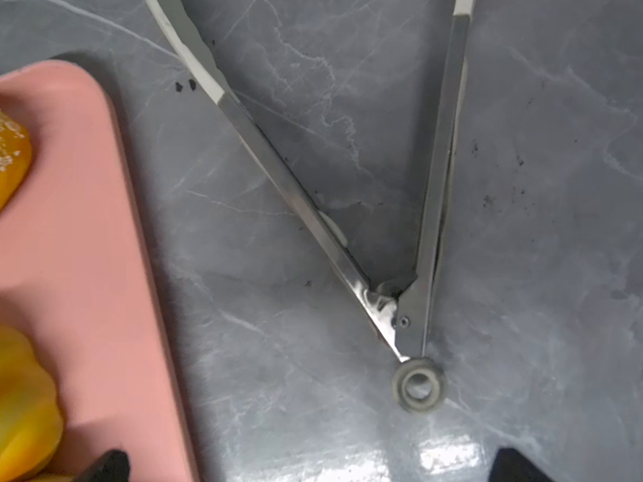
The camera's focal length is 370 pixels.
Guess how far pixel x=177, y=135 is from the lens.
19.5 cm
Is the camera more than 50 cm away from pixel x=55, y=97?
no
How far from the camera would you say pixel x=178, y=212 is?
19.2 cm
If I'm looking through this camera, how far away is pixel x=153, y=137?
19.6 cm
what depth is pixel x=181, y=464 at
18.0 cm
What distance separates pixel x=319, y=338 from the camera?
18.2 cm
